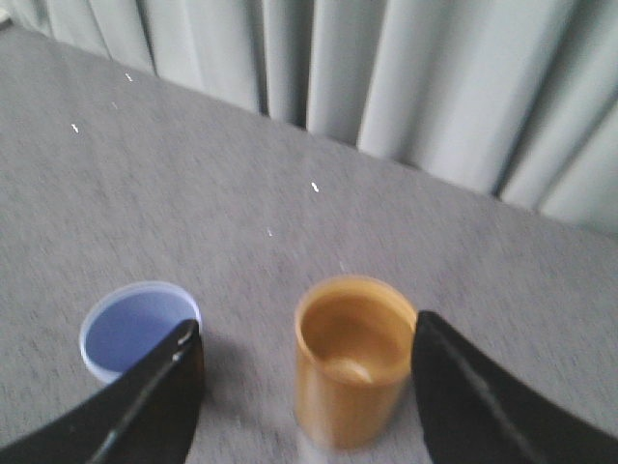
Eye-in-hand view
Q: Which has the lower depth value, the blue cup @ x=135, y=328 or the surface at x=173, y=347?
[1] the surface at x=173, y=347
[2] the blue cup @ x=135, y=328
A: 1
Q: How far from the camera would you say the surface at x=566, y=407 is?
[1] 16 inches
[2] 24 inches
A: 1
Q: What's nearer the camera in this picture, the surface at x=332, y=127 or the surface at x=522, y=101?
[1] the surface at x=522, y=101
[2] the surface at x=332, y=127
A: 1
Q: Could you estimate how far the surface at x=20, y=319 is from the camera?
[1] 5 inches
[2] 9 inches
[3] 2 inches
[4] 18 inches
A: 4
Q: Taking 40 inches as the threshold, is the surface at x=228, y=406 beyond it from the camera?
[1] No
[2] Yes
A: 1
